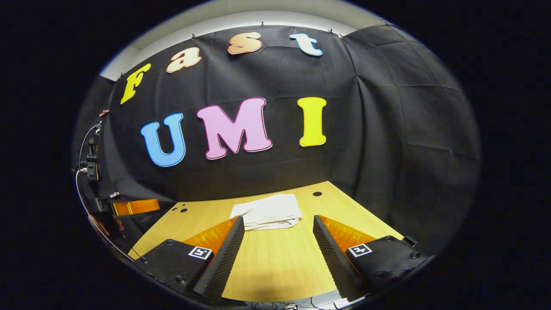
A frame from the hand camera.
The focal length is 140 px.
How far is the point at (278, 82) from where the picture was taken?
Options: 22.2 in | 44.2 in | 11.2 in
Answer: 22.2 in
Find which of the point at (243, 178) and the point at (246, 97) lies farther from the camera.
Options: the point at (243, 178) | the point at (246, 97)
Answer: the point at (243, 178)
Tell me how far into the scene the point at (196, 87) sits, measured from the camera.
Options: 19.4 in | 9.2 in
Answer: 19.4 in
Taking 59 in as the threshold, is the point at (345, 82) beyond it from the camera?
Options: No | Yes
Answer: No
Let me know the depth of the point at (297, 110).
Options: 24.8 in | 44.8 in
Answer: 24.8 in
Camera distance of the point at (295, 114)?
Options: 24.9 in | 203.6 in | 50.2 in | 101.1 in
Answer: 24.9 in
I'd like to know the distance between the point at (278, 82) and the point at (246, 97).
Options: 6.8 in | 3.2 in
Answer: 6.8 in
